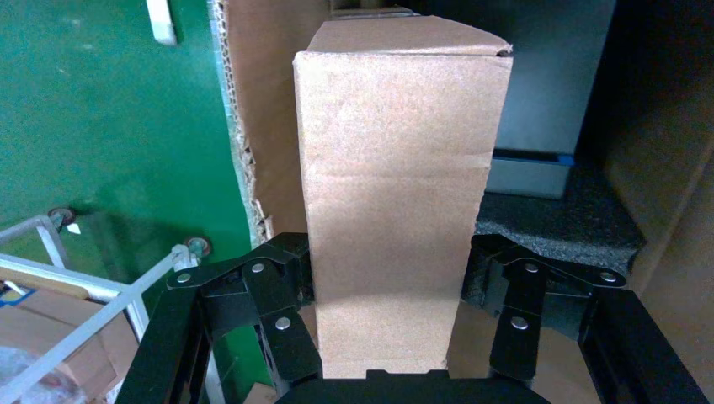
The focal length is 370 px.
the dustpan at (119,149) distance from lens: Not in view
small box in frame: True
